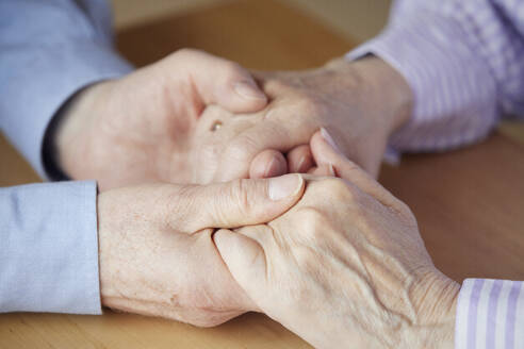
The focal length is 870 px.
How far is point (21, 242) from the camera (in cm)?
45.9
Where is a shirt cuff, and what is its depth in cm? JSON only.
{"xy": [437, 82], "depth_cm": 60.7}
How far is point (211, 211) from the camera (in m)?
0.467
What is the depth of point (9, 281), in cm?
45.3
